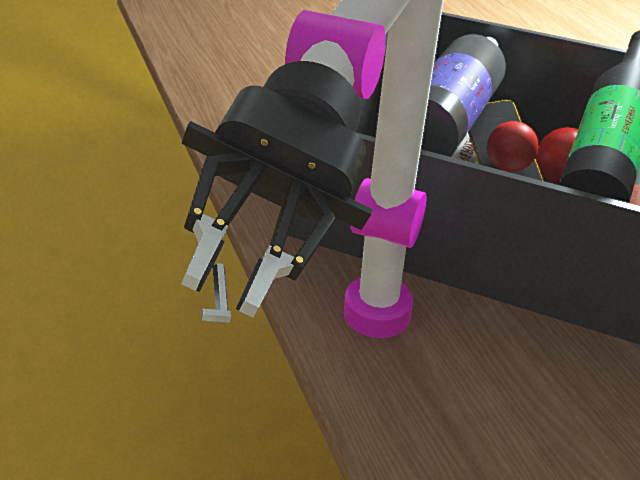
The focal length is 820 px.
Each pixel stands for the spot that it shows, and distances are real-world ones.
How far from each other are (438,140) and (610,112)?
193mm

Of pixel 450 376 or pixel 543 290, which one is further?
pixel 543 290

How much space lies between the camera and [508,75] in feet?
4.025

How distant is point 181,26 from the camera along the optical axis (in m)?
1.554

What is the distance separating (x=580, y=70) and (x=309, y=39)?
0.677m

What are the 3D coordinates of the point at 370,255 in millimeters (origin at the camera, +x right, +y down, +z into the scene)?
(53, 16, 865)

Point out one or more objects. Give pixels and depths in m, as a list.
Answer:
- hex key (220, 298): 0.459 m

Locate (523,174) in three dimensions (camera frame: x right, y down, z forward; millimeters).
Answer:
(267, -86, 1075)

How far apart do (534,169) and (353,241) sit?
0.267 metres

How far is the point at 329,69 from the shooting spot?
22.47 inches

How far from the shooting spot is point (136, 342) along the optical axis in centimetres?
183.8

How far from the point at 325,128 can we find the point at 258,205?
565 mm

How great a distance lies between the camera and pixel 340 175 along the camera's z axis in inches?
20.85

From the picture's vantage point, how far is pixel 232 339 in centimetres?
185.8

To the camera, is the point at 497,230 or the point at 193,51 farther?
the point at 193,51

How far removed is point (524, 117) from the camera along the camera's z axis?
1.254 m

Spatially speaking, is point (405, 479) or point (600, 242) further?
point (600, 242)

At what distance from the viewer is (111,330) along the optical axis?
1865mm
